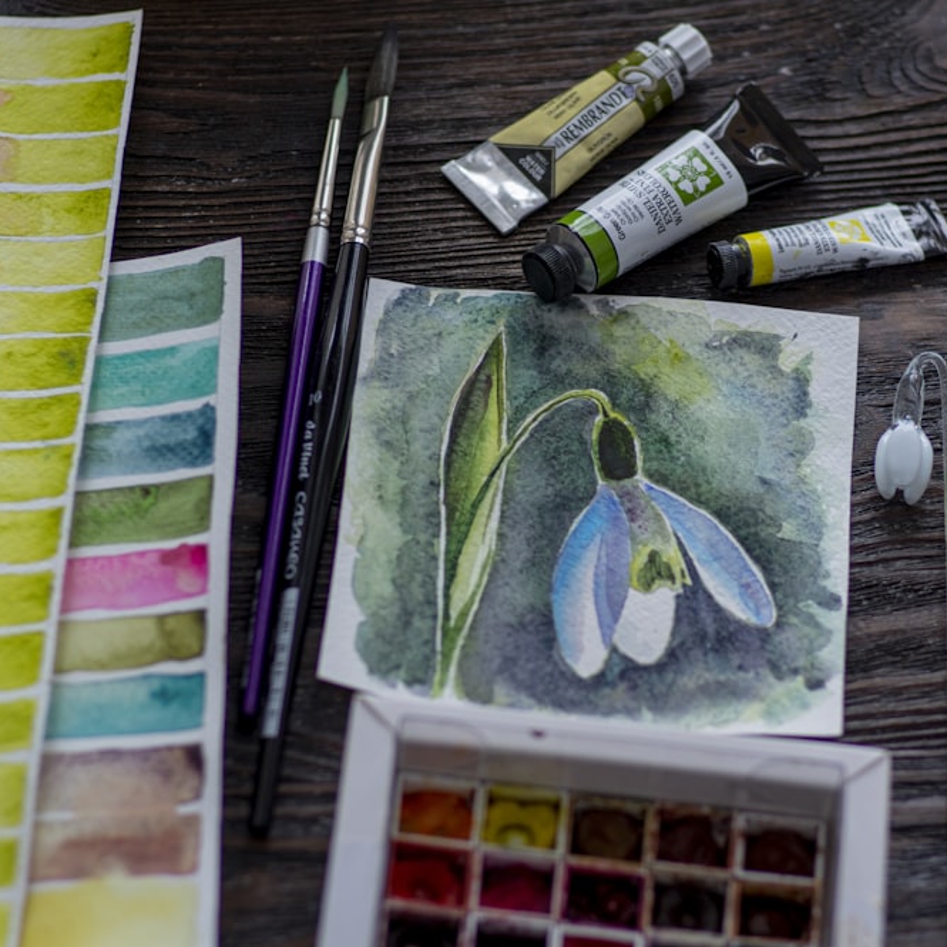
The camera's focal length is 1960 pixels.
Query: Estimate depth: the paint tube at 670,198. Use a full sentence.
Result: The z-distance from the camera to the paint tube at 670,198 is 22.2 inches.
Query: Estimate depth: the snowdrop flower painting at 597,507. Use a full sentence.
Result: The z-distance from the camera to the snowdrop flower painting at 597,507 is 20.9 inches.
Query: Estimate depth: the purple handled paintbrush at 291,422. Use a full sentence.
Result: The z-distance from the camera to the purple handled paintbrush at 291,422 is 20.8 inches.
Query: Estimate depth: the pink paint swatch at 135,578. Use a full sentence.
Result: The z-distance from the camera to the pink paint swatch at 135,578 is 20.0 inches.
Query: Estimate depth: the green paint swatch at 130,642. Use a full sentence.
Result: The z-distance from the camera to the green paint swatch at 130,642 is 19.7 inches.
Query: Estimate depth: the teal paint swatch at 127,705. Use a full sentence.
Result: The z-distance from the camera to the teal paint swatch at 127,705 is 19.5 inches.
